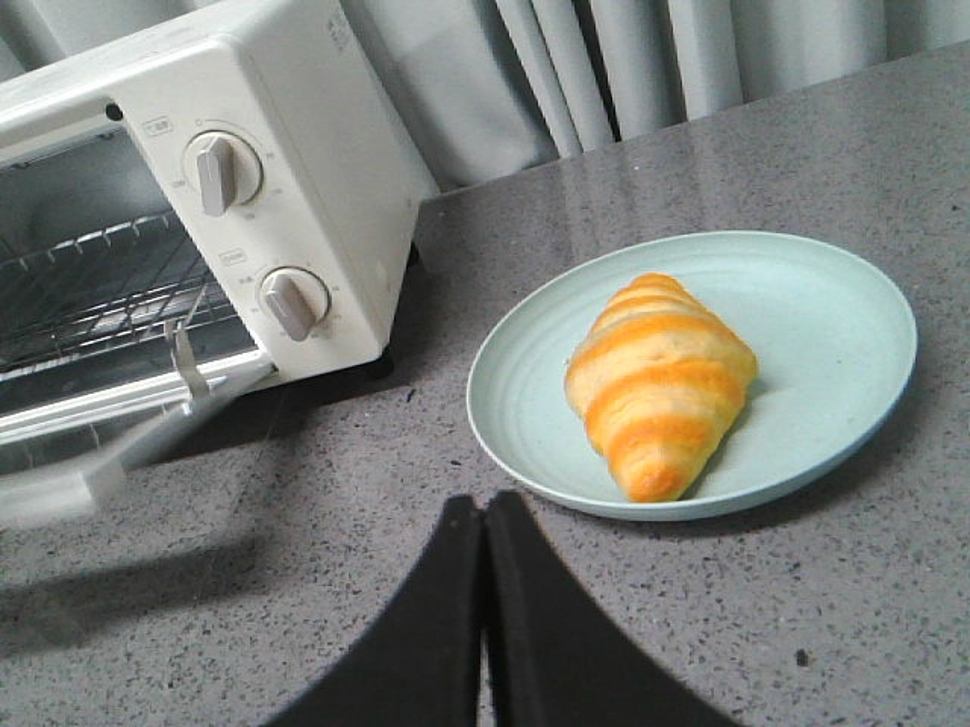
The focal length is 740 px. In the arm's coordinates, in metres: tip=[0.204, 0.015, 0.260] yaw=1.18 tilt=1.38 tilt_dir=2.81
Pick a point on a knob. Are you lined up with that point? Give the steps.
Knob: at (294, 296)
Spot straight below the gripper: below the image
Offset right in the image ≈ -0.127 m
Offset up in the image ≈ 0.269 m
Image right, in the arm's axes = (cos(yaw), sin(yaw)) = (cos(1.18), sin(1.18)) = (0.381, 0.925)
Image up, in the arm's axes = (-sin(yaw), cos(yaw)) = (-0.925, 0.381)
Move = offset right × image right + offset up × image up = -0.127 × (0.381, 0.925) + 0.269 × (-0.925, 0.381) = (-0.297, -0.015) m
Target = tip + move = (0.204, 0.015) + (-0.297, -0.015) = (-0.093, 0.000) m
Distance to move = √((-0.297)² + (-0.015)²) = 0.297 m
Lined up (within 0.02 m)? 0.297 ≥ 0.02, so no
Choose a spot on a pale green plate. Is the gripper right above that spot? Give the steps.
Pale green plate: at (826, 324)
Spot straight below the gripper: below the image
Offset right in the image ≈ 0.122 m
Offset up in the image ≈ 0.222 m
Image right, in the arm's axes = (cos(yaw), sin(yaw)) = (cos(1.18), sin(1.18)) = (0.381, 0.925)
Image up, in the arm's axes = (-sin(yaw), cos(yaw)) = (-0.925, 0.381)
Move = offset right × image right + offset up × image up = 0.122 × (0.381, 0.925) + 0.222 × (-0.925, 0.381) = (-0.159, 0.197) m
Target = tip + move = (0.204, 0.015) + (-0.159, 0.197) = (0.045, 0.212) m
Distance to move = √((-0.159)² + 0.197²) = 0.253 m
Lined up (within 0.02 m)? 0.253 ≥ 0.02, so no
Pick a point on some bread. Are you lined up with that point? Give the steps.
Bread: at (658, 374)
Spot straight below the gripper: below the image
Offset right in the image ≈ 0.038 m
Offset up in the image ≈ 0.170 m
Image right, in the arm's axes = (cos(yaw), sin(yaw)) = (cos(1.18), sin(1.18)) = (0.381, 0.925)
Image up, in the arm's axes = (-sin(yaw), cos(yaw)) = (-0.925, 0.381)
Move = offset right × image right + offset up × image up = 0.038 × (0.381, 0.925) + 0.170 × (-0.925, 0.381) = (-0.143, 0.100) m
Target = tip + move = (0.204, 0.015) + (-0.143, 0.100) = (0.061, 0.115) m
Distance to move = √((-0.143)² + 0.100²) = 0.174 m
Lined up (within 0.02 m)? 0.174 ≥ 0.02, so no
